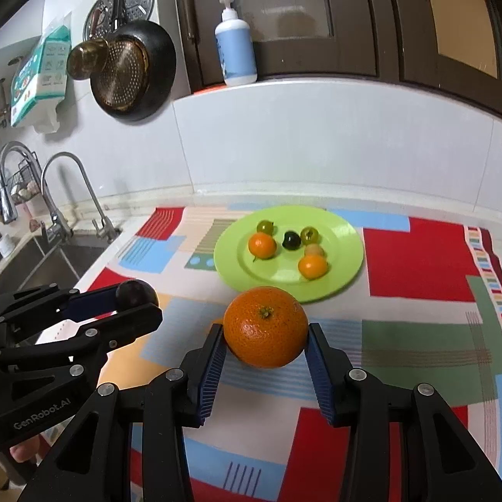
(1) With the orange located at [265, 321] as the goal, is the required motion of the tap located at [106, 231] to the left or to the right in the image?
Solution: Right
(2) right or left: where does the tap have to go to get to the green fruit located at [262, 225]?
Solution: Right
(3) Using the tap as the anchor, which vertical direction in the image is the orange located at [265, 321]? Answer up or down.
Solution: Down
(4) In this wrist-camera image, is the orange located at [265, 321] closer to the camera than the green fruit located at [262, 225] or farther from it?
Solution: Closer
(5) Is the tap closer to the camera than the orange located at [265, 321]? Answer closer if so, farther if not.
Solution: Farther
